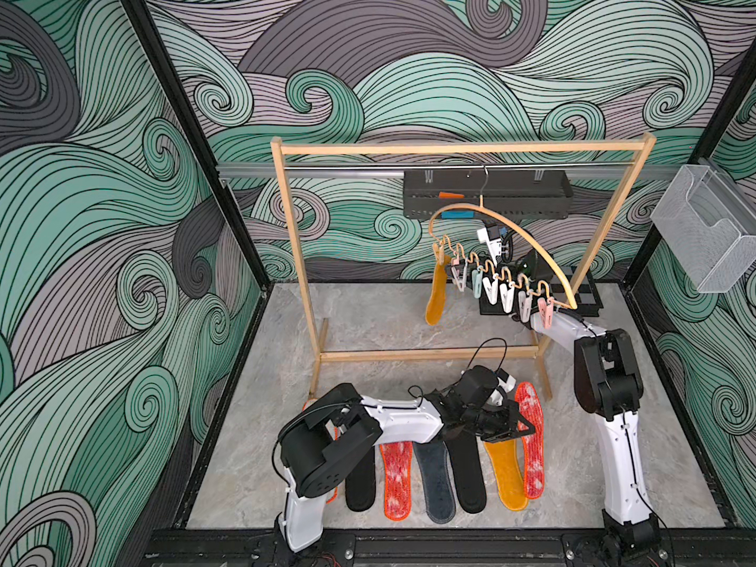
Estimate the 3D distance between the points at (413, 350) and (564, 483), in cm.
49.1
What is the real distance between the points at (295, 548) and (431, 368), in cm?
51.9
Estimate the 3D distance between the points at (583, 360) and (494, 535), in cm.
42.5
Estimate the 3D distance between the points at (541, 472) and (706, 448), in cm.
45.6
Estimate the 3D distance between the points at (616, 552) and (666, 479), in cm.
28.3
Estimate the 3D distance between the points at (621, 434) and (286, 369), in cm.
80.5
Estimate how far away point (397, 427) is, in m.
0.561
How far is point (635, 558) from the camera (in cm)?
67.7
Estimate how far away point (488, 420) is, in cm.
75.1
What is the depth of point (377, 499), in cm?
81.7
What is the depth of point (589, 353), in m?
0.622
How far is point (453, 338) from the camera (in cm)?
111.9
